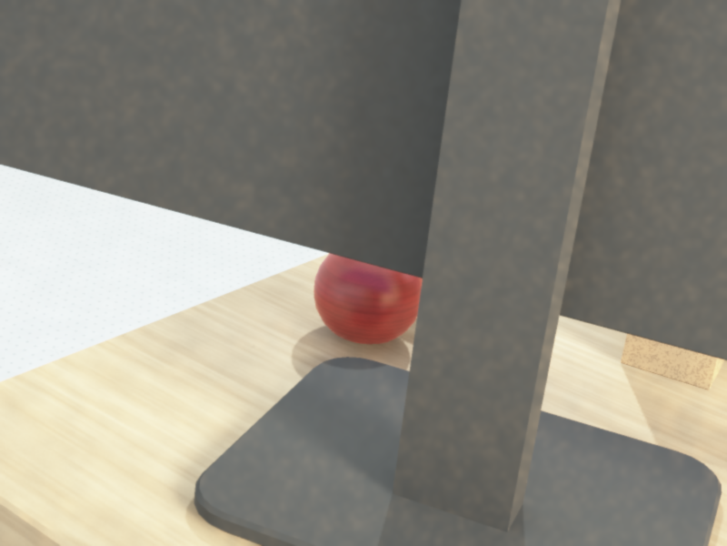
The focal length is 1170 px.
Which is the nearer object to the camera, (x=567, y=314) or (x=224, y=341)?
(x=567, y=314)

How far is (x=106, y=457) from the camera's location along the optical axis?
552 millimetres

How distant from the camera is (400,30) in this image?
1.588ft

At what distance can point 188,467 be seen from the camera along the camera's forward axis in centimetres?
55.2

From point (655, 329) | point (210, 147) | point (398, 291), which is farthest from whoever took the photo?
point (398, 291)

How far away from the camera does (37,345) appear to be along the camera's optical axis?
1.886 meters

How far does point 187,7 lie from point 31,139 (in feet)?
0.385

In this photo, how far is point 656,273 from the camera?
0.476 m

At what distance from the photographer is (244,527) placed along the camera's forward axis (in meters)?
0.501

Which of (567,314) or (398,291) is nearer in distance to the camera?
(567,314)

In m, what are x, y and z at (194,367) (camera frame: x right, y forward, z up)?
(-0.092, 0.640, -0.052)

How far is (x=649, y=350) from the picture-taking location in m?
0.688

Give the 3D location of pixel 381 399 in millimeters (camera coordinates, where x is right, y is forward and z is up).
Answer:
(9, 609, -66)

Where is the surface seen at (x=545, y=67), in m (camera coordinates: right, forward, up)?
(0.068, 0.438, 0.077)

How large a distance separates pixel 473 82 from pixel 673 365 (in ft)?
0.983

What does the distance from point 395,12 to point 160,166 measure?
14.3 centimetres

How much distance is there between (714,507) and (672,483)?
0.92 inches

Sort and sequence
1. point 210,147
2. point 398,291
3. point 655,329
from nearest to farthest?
1. point 655,329
2. point 210,147
3. point 398,291

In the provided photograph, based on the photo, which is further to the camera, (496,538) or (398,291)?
(398,291)

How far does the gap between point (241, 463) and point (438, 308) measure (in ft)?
0.411

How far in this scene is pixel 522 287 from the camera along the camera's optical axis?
472 mm

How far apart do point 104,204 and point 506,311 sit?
2091 millimetres

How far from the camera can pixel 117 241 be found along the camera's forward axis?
2.301 m
